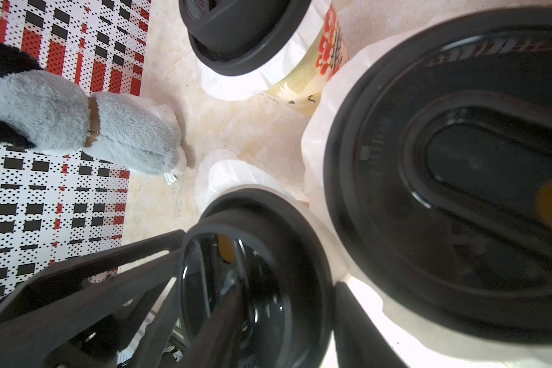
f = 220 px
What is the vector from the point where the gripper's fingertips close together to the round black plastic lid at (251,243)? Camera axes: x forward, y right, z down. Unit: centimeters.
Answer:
(-1.1, -1.4, -2.7)
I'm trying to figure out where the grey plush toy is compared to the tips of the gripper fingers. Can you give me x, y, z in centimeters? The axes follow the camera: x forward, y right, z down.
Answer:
(18.4, -31.8, -12.8)
